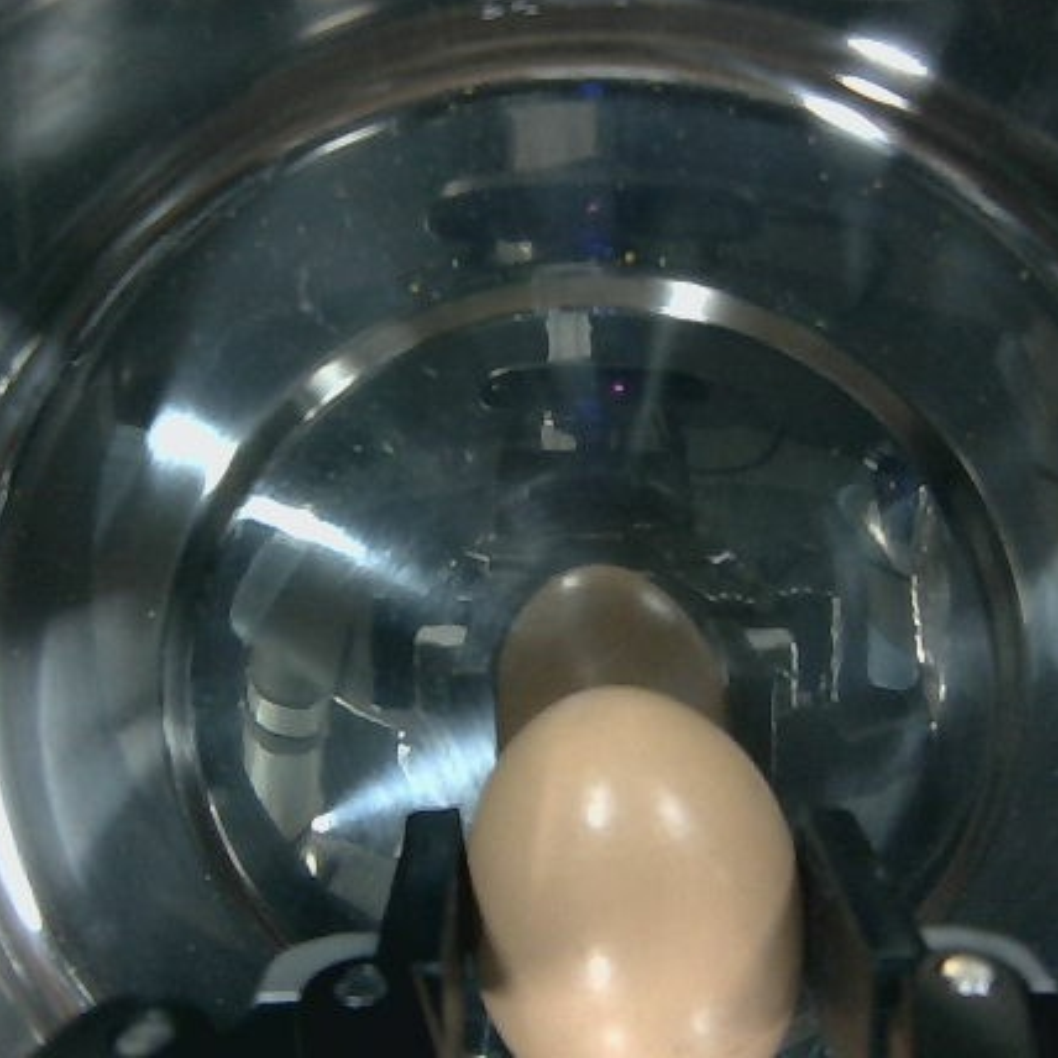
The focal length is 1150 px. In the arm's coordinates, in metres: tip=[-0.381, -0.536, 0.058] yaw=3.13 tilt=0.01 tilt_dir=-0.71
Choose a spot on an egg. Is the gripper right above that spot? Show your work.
Egg: pixel (626, 849)
Going straight down, the gripper lands at: (627, 880)
Error right in the picture: about -0.002 m
Error up in the picture: about 0.020 m
Picture right, in the arm's axes = (cos(yaw), sin(yaw)) = (cos(3.13), sin(3.13)) = (-1.000, 0.012)
Picture up, in the arm's axes = (-sin(yaw), cos(yaw)) = (-0.012, -1.000)
Move = error right * picture right + error up * picture up = -0.002 * (-1.000, 0.012) + 0.020 * (-0.012, -1.000) = (0.002, -0.020) m
Target = tip + move = (-0.381, -0.536) + (0.002, -0.020) = (-0.379, -0.556) m
Distance to move = sqrt(0.002^2 + (-0.020)^2) = 0.02010 m
Lined up (within 0.02 m)? 0.02010 >= 0.02, so no
